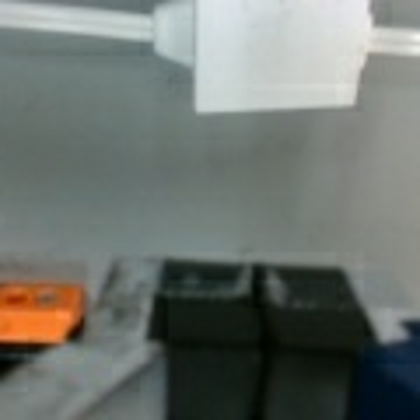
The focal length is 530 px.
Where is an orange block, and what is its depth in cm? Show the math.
Pixel: (47, 313)
Edges: (42, 281), (42, 344)
Size in pixels = 344 − 281 = 63 px
Actual size ≈ 2.2 cm
Depth = focal length × actual size / size in pixels = 530 × 2.2 / 63 = 18.5 cm
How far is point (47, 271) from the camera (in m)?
0.191
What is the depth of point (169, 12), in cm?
14.0
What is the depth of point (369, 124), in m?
0.170
